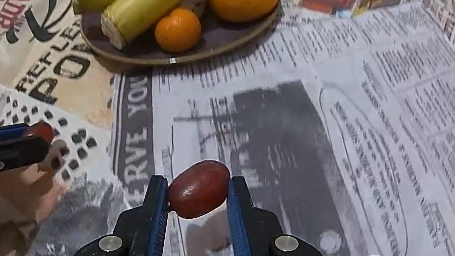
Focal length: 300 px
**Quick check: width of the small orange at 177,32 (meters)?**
Around 0.037 meters, I'd say.

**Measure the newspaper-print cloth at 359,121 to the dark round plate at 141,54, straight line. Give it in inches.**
That's roughly 6.9 inches.

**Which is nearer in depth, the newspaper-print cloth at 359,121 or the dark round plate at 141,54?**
Looks like the newspaper-print cloth.

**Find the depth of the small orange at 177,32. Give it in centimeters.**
About 22.7 centimeters.

